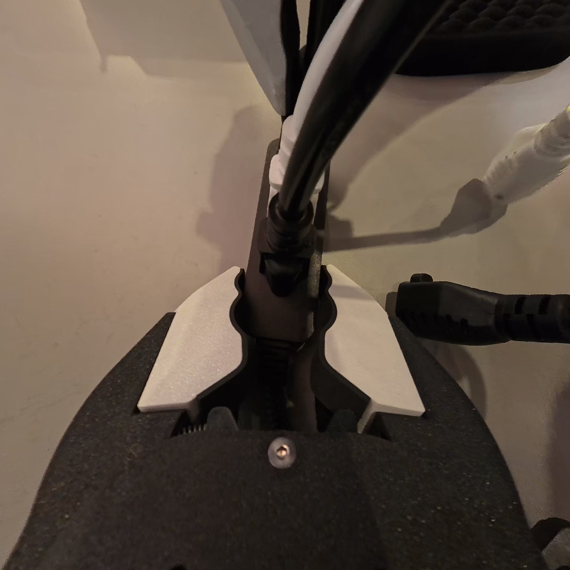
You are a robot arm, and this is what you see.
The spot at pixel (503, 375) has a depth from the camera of 13.5 cm.
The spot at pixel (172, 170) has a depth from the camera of 16.5 cm.
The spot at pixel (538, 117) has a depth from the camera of 17.8 cm.
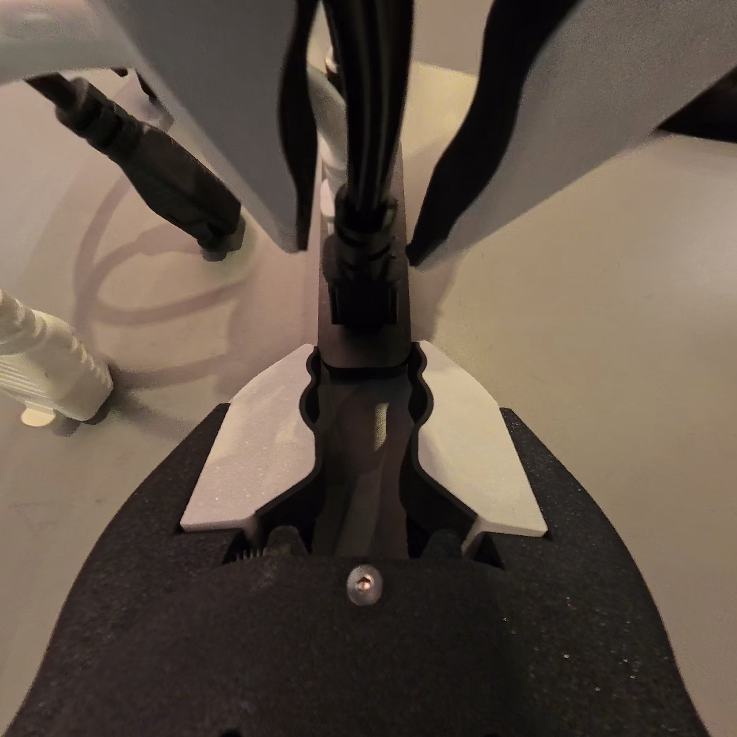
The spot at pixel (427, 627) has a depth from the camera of 4.5 cm.
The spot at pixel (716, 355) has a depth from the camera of 15.0 cm.
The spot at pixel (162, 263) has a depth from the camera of 15.9 cm.
